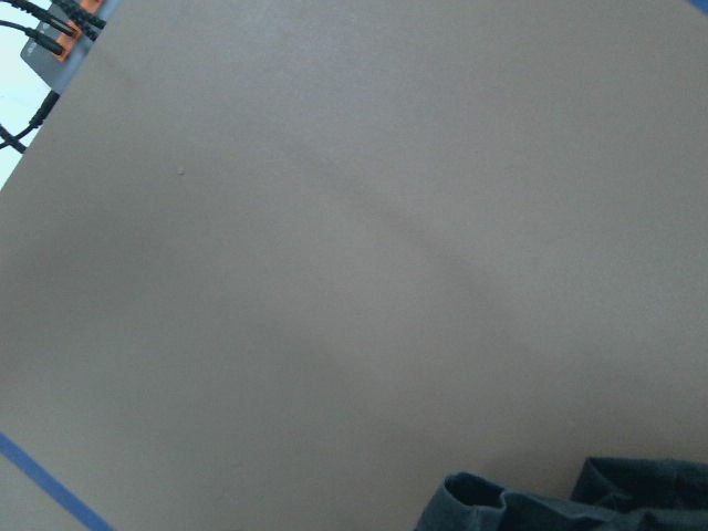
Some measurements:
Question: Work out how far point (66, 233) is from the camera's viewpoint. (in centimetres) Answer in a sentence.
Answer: Measured from the camera, point (66, 233) is 27.8 centimetres away.

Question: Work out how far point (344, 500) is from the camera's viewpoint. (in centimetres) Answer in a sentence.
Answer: Measured from the camera, point (344, 500) is 26.3 centimetres away.

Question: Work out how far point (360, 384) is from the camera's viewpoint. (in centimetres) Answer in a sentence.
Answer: Measured from the camera, point (360, 384) is 26.0 centimetres away.

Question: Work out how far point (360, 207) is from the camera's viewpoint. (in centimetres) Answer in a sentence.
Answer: Measured from the camera, point (360, 207) is 25.9 centimetres away.

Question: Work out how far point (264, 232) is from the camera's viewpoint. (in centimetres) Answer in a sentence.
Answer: Measured from the camera, point (264, 232) is 26.5 centimetres away.

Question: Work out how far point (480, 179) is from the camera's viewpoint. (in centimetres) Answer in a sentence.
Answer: Measured from the camera, point (480, 179) is 25.2 centimetres away.

